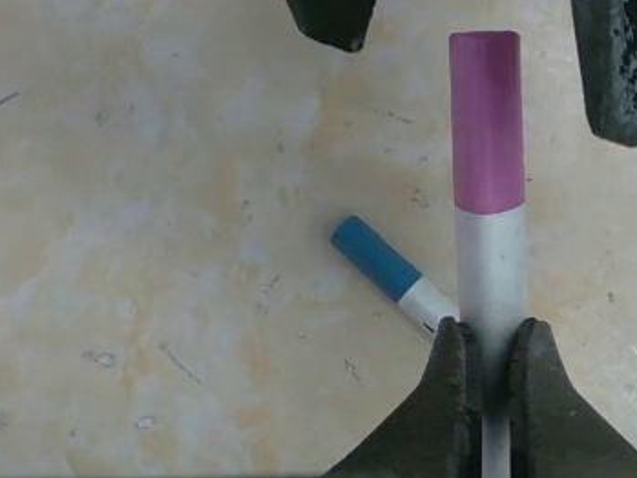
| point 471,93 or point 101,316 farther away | Point 101,316. |
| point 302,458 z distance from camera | 265 millimetres. |
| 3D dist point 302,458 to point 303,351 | 35 millimetres. |
